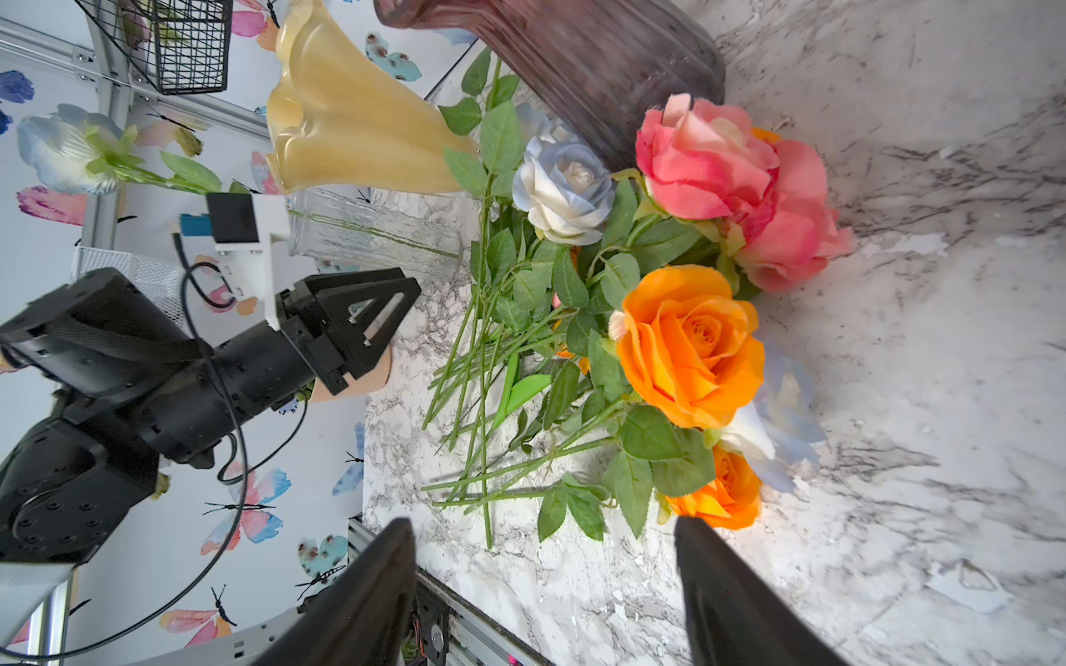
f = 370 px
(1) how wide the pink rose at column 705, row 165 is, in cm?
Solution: 7.0 centimetres
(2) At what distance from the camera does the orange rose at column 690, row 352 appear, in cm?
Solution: 17.5 centimetres
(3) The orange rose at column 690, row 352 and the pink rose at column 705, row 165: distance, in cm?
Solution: 8.8 centimetres
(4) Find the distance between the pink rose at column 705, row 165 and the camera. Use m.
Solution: 0.185 metres
